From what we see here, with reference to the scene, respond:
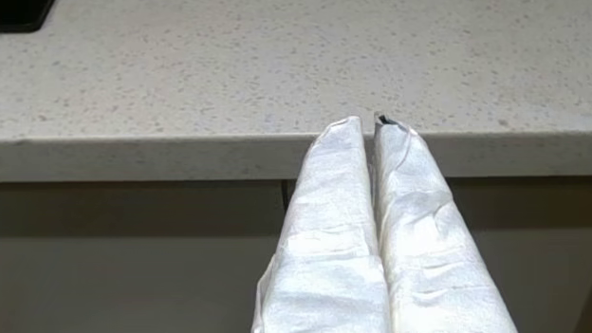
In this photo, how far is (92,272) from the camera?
49.3 centimetres

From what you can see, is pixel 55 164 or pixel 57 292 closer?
pixel 55 164

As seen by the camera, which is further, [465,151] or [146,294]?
[146,294]

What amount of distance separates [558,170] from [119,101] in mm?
274

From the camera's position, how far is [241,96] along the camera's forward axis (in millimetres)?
380

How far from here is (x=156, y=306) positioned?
535mm

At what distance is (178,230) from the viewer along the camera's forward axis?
44.9 centimetres

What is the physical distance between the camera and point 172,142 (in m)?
0.36

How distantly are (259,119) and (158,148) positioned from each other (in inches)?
2.43

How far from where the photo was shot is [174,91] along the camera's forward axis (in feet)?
1.26

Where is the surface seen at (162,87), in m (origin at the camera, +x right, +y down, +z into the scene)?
(-0.084, -0.049, 0.387)

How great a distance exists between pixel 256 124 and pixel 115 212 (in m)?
0.14

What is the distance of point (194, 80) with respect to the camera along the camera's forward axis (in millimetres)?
391

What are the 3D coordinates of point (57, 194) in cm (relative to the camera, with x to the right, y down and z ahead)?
(-16.2, 1.9, 42.0)

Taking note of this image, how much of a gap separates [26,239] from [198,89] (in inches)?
7.47

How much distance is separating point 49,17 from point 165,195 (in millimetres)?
157

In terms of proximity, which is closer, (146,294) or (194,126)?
(194,126)

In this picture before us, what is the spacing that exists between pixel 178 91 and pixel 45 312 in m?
0.28

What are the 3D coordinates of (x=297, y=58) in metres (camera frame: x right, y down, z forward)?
(0.001, -0.070, 0.401)

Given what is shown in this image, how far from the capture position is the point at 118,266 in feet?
1.59

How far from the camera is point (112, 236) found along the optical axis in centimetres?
45.6
